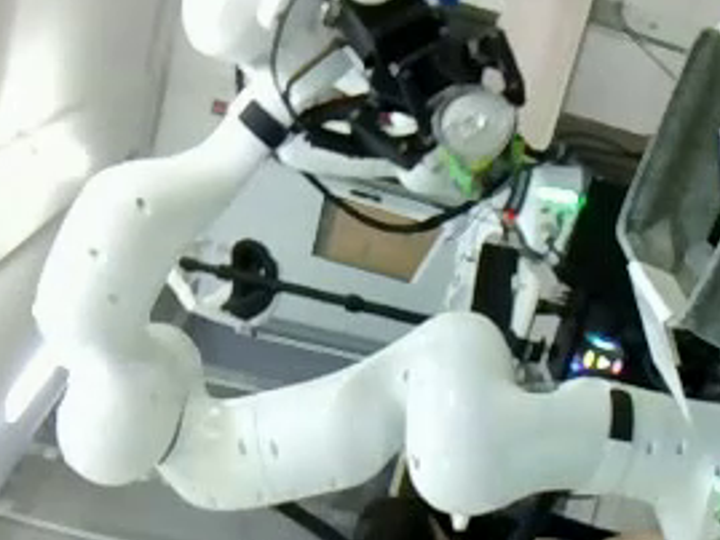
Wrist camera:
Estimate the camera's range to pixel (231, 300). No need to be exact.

1.9m

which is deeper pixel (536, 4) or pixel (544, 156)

pixel (536, 4)

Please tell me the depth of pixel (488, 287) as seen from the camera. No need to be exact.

2.2m

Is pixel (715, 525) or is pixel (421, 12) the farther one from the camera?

pixel (715, 525)

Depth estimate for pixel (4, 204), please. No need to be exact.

4.0m

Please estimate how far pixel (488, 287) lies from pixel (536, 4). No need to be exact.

0.8m

